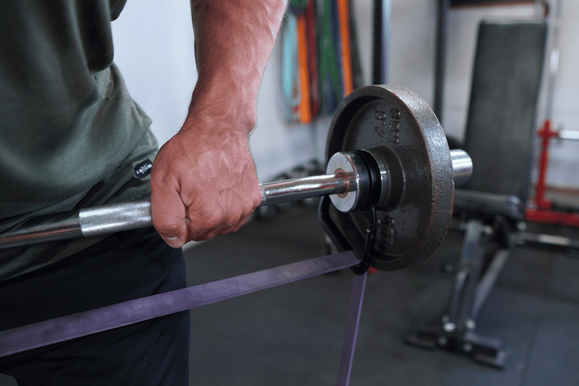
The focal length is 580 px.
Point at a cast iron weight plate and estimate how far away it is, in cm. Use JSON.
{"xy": [405, 174], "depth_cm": 71.4}
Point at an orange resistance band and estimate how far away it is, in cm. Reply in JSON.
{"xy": [303, 71], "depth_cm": 259.7}
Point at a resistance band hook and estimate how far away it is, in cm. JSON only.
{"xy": [368, 243], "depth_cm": 73.0}
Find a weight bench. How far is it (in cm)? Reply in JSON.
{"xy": [492, 180], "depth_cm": 174.6}
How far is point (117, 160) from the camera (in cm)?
66.8
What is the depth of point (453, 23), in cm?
275.9
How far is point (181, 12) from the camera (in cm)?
195.4
